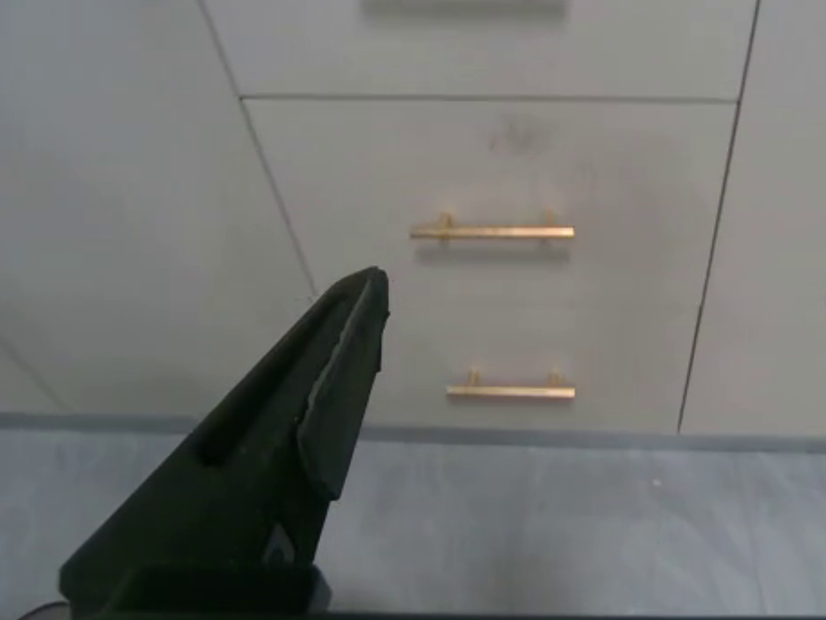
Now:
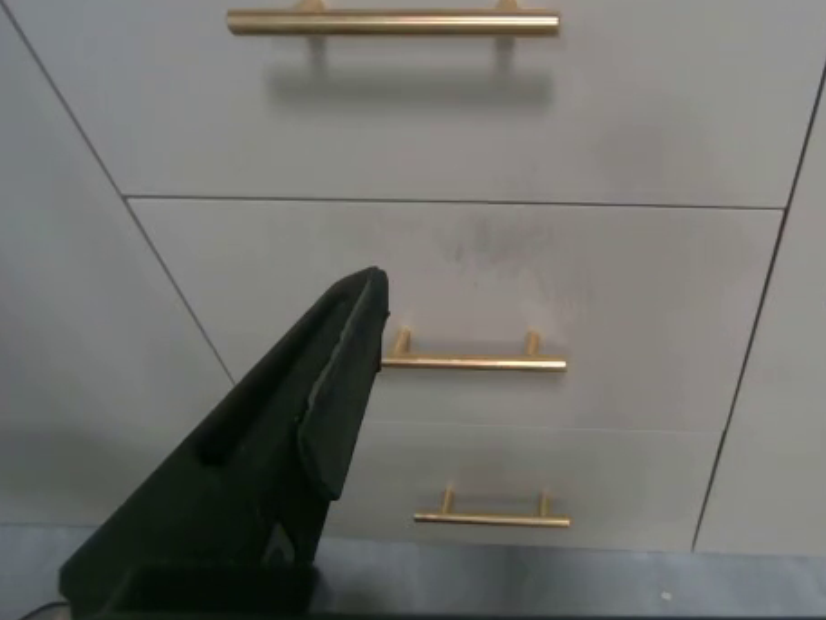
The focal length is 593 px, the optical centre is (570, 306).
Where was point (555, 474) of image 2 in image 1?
[563, 355]
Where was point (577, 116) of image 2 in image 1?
[582, 28]
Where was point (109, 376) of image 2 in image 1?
[209, 259]
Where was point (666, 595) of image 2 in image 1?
[656, 479]
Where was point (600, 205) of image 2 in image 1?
[599, 100]
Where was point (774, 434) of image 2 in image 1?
[740, 312]
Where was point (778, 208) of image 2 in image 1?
[730, 102]
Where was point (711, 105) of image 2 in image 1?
[677, 19]
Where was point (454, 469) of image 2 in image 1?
[480, 349]
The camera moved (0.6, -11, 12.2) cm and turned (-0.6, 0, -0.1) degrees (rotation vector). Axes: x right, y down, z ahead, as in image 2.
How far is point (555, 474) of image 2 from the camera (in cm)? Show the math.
Match in image 1: (563, 355)
Lens distortion: small
Corrected for the turn = (563, 355) rotated by (0.6, 0, 0.1) degrees = (563, 349)
Shift in y = 349 − 474 = -125 px
Pixels from centre = 349 − 306 = 43 px
Depth = (focal length × move down − pixels from centre × move ahead) / shift = (593 × (-11) − 43 × 12.2) / (-125) = (-6523 − 524.6) / (-125) = -7047.6 / (-125) = 56.4 cm
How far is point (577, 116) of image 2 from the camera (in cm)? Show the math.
Match in image 1: (582, 28)
Lens distortion: small
Corrected for the turn = (582, 28) rotated by (0.6, 0, 0.1) degrees = (583, 20)
Shift in y = 20 − 116 = -96 px
Pixels from centre = 20 − 306 = -286 px
Depth = (focal length × move down − pixels from centre × move ahead) / shift = (593 × (-11) − (-286) × 12.2) / (-96) = (-6523 − (-3489.2)) / (-96) = -3033.8 / (-96) = 31.6 cm
